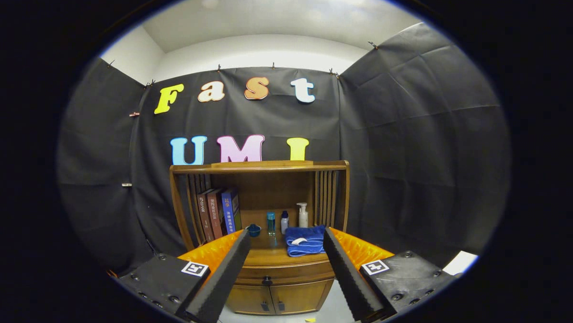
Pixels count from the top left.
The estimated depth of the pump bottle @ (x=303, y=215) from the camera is 69.8 cm.
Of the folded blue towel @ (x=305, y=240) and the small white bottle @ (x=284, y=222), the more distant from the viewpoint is the small white bottle.
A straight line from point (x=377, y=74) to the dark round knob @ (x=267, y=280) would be 149.9 cm long.
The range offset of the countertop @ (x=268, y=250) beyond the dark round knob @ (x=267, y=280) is 14.4 cm.
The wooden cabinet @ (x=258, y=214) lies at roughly 76.8 cm from the camera.
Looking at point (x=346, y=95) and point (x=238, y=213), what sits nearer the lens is point (x=238, y=213).
